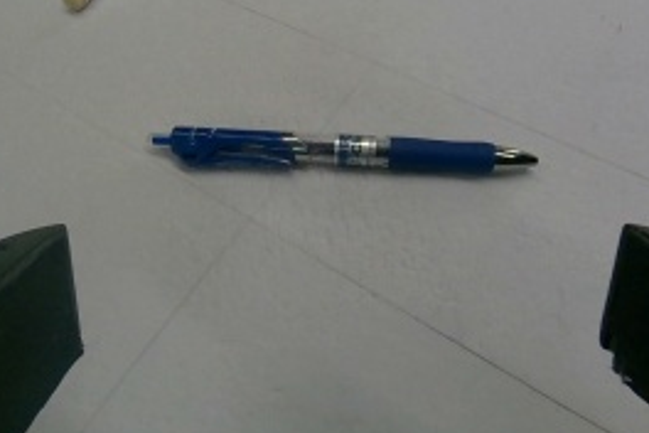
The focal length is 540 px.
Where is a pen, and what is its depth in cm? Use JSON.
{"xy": [207, 146], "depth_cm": 21.2}
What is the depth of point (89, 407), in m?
0.18
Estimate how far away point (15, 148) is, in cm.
23.2
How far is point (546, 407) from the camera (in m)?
0.16
